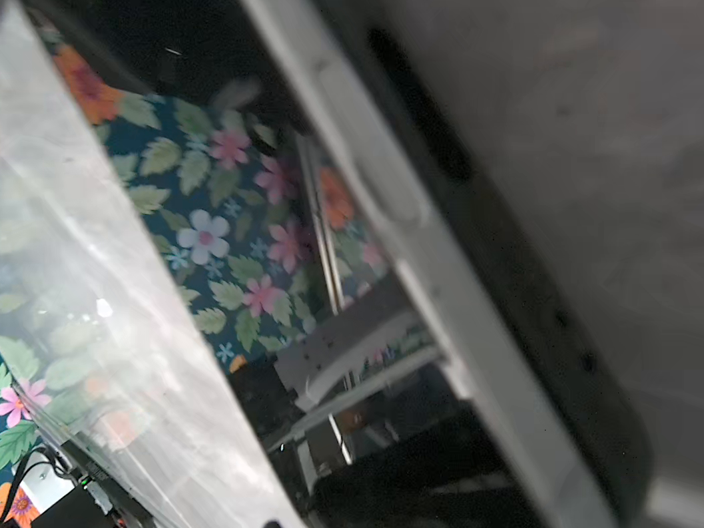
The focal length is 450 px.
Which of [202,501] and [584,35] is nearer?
[584,35]

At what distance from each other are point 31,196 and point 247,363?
16.8 centimetres

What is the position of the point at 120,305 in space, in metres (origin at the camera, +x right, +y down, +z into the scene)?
(-0.101, 0.017, 0.189)

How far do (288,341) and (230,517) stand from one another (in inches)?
6.96

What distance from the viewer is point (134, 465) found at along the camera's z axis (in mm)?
330

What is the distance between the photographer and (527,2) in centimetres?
5.3

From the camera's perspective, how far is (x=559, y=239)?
6.3 cm

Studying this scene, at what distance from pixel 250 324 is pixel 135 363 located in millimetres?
147

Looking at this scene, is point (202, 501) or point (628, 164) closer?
point (628, 164)

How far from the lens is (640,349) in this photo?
6.3 centimetres

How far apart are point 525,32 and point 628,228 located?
0.03 meters

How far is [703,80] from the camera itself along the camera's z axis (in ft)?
0.15

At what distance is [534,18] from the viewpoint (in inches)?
2.10

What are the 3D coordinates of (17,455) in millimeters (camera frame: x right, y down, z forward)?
(-516, 277, 645)

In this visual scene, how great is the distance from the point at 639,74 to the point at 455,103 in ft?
0.07

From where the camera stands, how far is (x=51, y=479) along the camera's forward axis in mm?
546

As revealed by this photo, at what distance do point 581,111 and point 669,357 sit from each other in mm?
33

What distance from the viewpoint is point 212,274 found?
0.10 metres

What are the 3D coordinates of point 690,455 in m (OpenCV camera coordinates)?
(0.048, 0.026, 0.065)

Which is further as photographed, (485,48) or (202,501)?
(202,501)

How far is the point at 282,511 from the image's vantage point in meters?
0.17
